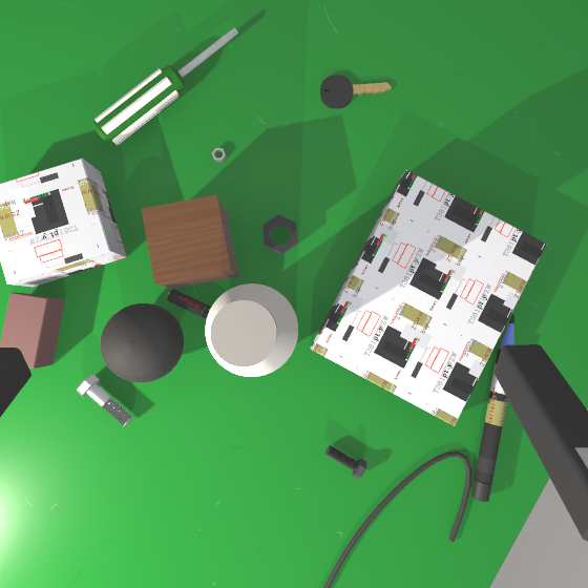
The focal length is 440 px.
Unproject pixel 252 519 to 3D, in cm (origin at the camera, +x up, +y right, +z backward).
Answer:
(-17.4, -3.2, -33.7)

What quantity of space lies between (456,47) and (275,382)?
310 mm

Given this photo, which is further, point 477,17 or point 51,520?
point 477,17

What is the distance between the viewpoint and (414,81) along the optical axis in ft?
1.17

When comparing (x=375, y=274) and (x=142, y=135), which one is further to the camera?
(x=142, y=135)

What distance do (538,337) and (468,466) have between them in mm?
116

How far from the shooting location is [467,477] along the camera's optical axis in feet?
1.11

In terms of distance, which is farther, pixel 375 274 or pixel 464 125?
pixel 464 125

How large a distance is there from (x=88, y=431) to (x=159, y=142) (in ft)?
0.77

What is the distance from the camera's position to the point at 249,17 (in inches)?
14.04

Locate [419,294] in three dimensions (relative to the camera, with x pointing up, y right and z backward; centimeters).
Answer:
(0.0, 9.3, -32.4)

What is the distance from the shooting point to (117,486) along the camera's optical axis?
0.34 metres

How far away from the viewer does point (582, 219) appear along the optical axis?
0.35 m

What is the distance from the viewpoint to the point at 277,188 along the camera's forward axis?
35.0 centimetres

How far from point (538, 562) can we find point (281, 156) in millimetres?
682

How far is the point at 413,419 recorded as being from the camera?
13.48 inches

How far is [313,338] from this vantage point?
1.130 feet

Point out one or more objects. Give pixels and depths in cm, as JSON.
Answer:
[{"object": "ball", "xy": [142, 342], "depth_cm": 28.7}, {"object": "bolt", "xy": [348, 461], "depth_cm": 33.0}, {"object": "bottle", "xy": [251, 330], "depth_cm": 19.7}, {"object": "nut", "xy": [279, 223], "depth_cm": 33.6}, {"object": "box", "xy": [428, 297], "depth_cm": 32.4}, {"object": "battery", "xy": [188, 303], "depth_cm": 33.4}]
